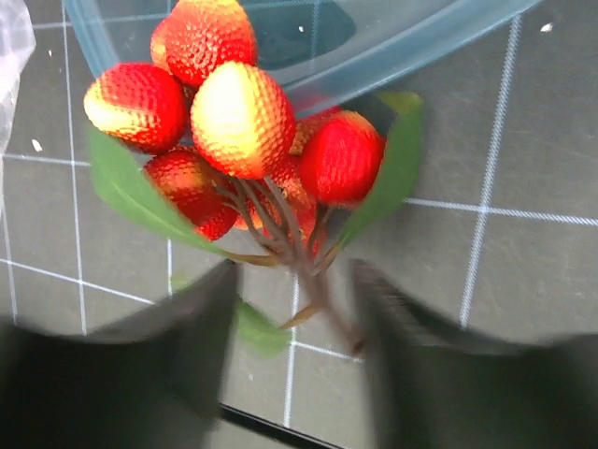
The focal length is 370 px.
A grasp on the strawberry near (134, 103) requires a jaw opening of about 0.04 meters.
